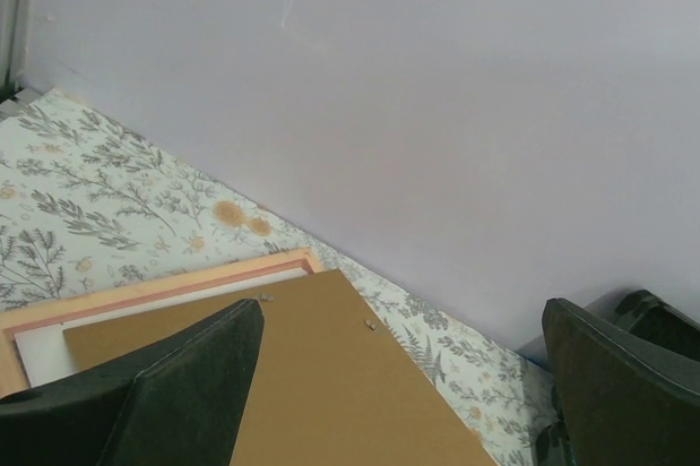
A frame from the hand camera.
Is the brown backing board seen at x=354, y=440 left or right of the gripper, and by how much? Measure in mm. left: 51 mm
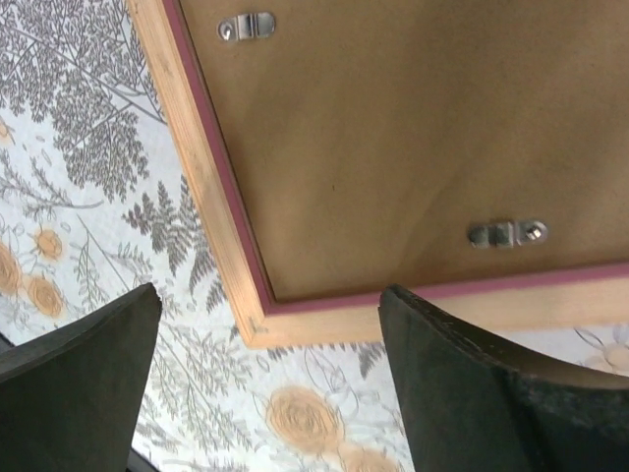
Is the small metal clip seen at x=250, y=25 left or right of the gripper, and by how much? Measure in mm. left: 7 mm
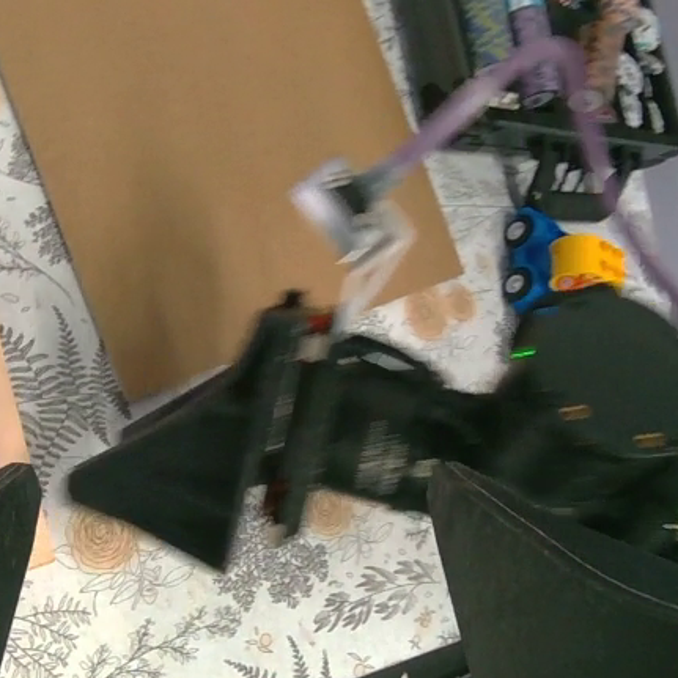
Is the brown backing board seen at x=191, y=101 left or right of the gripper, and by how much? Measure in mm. left: 33 mm
